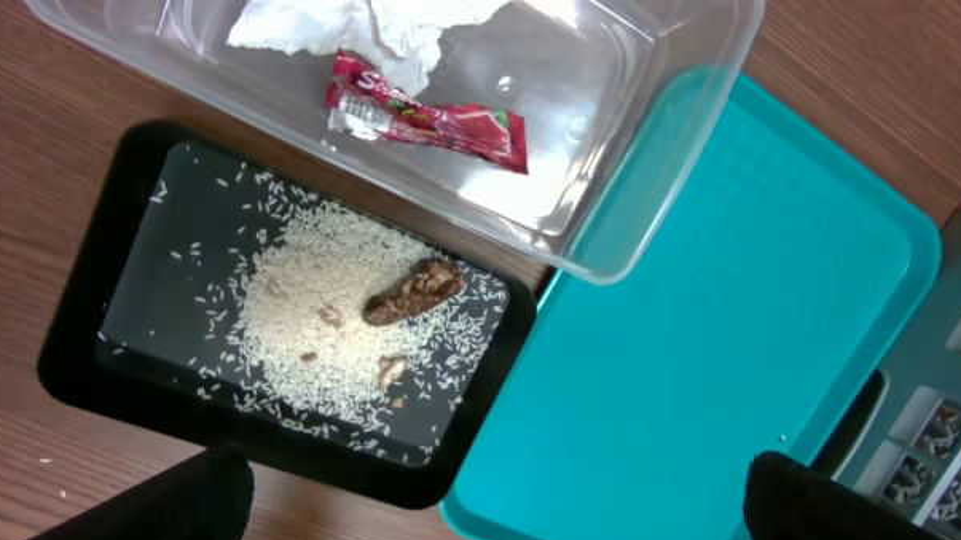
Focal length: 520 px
Along the direction of approach, how far does the teal tray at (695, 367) lie ahead of the tips, in m? No need to be exact. -> 0.29
Which side of the fingers is the teal tray on, and how far over, in m? No need to be exact. -> 0.16 to the right
